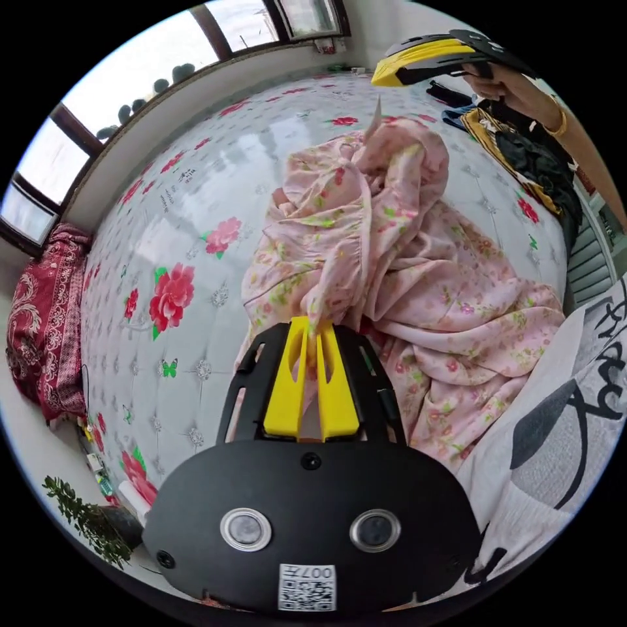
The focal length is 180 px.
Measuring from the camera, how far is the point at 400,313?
187 mm

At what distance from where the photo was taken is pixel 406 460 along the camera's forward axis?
0.044 meters

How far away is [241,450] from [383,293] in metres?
0.180

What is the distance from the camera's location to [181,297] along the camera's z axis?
299 millimetres

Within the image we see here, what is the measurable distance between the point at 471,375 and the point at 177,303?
48.3cm

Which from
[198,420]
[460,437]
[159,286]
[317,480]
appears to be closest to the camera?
[317,480]

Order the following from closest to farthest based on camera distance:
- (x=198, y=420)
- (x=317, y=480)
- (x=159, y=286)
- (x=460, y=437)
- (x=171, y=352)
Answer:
1. (x=317, y=480)
2. (x=460, y=437)
3. (x=198, y=420)
4. (x=171, y=352)
5. (x=159, y=286)

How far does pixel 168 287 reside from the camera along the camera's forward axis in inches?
12.33

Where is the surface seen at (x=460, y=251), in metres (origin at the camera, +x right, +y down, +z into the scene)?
(0.194, -0.089, 0.189)

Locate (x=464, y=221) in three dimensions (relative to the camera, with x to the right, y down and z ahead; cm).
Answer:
(21.6, -14.0, 19.1)

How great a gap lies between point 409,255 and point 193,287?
0.352m

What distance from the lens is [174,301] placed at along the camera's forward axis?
0.301 metres

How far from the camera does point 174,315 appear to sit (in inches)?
11.58

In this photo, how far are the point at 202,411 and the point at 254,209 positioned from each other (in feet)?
1.235

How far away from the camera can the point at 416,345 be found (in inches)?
7.15

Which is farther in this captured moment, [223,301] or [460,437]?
[223,301]

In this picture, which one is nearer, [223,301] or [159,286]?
[223,301]

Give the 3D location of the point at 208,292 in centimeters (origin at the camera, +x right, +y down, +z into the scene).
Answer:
(-18.7, -4.4, 28.8)

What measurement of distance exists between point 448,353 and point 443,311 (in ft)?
0.154

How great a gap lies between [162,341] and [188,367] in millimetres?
97

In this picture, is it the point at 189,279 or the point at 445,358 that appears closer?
the point at 445,358

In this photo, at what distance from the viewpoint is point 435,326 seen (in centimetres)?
17.5

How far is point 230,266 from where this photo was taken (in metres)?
0.289
